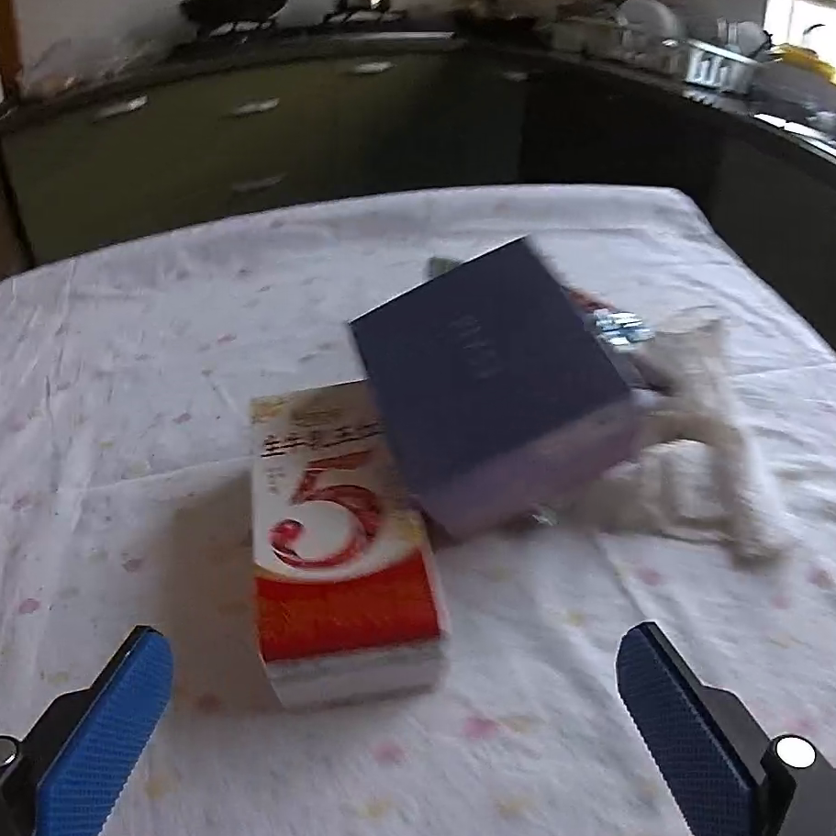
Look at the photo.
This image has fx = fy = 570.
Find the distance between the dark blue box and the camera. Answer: 16.8 centimetres.
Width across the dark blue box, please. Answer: 7.4 centimetres.
